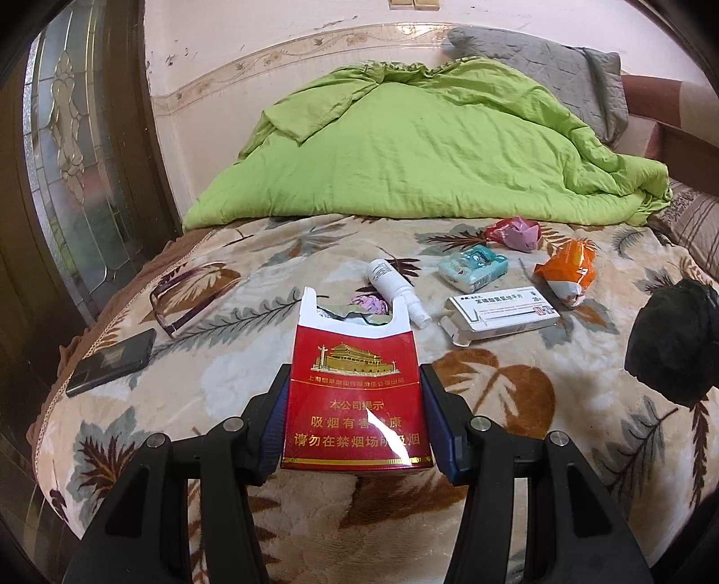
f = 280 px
Say the depth of the point at (x=223, y=458). Measure in centimeters. Return JSON.
=> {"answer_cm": 5.9}
Say the depth of the point at (x=309, y=69). Measure in centimeters. Return JSON.
=> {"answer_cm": 67.5}
Say the depth of the point at (x=335, y=426). Measure in centimeters. Return JSON.
=> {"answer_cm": 9.0}
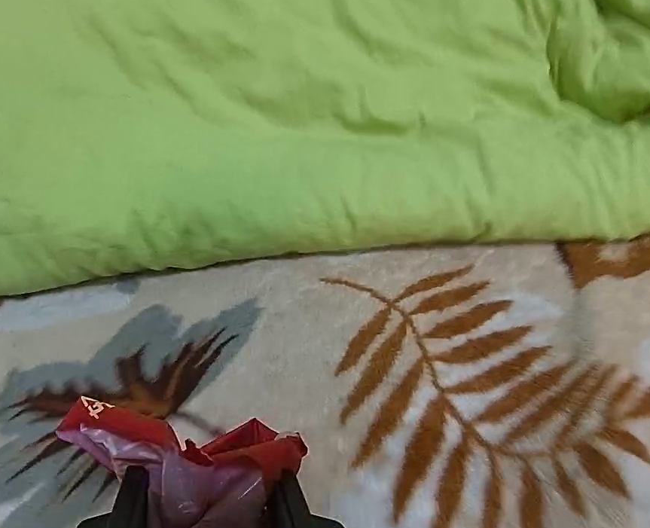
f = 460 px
Say the depth of the point at (x=282, y=361). Measure in centimeters. Return JSON.
=> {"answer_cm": 20.0}
Say the depth of the point at (x=45, y=442). Measure in centimeters. Return JSON.
=> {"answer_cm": 17.3}
Say the depth of the point at (x=19, y=265). Measure in centimeters. Return JSON.
=> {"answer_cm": 26.1}
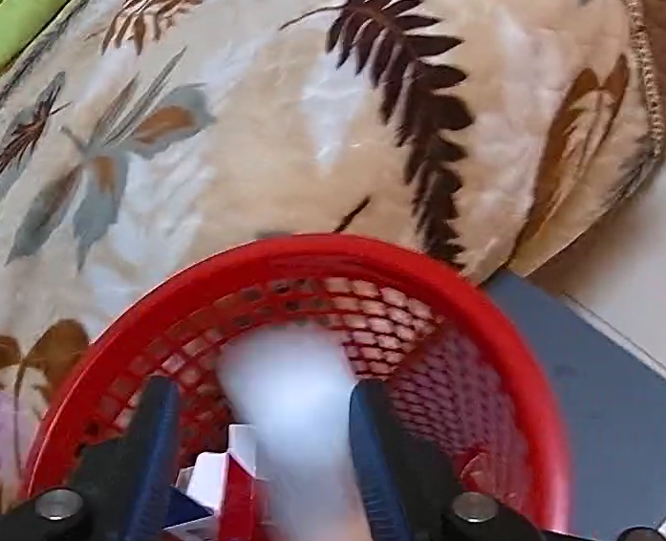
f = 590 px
Say the depth of the point at (x=455, y=57). Measure in centimeters. Return JSON.
=> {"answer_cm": 28.3}
Say the depth of the point at (x=33, y=304). Measure in centimeters. Return JSON.
=> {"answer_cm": 29.1}
Say the depth of the point at (x=297, y=281). Measure in centimeters. Return JSON.
=> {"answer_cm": 23.8}
